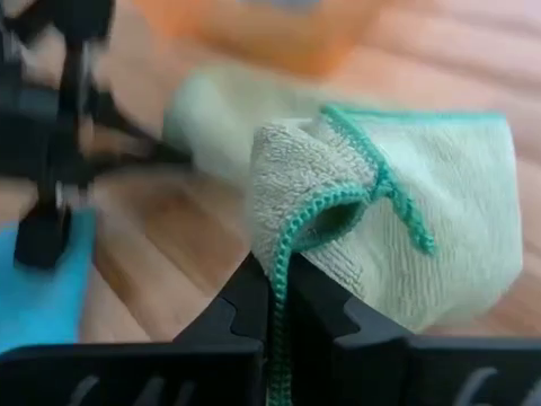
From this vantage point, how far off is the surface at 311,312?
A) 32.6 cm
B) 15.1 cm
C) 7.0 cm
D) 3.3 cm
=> C
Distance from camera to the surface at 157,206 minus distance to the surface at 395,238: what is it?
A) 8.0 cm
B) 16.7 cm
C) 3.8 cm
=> B
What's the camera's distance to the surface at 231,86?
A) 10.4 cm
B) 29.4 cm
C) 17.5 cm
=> B
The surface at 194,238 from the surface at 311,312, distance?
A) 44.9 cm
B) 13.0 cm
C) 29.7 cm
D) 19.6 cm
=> D
